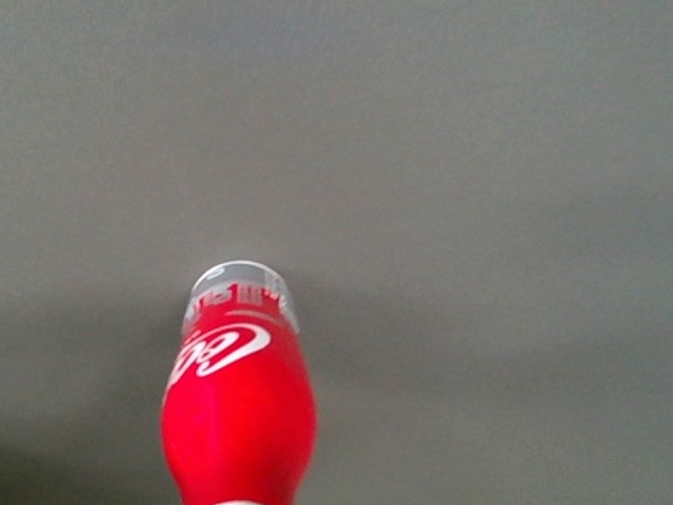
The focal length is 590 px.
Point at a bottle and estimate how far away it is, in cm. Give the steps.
Position in the image: (238, 405)
Endpoints: (166, 458), (308, 458)
Size in the image = 308 − 166 = 142 px
Physical size ≈ 4.2 cm
Distance from the camera = focal length × physical size / size in the image = 590 × 4.2 / 142 = 17.5 cm
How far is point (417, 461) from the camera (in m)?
0.334
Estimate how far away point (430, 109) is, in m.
0.264
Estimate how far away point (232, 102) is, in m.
0.256
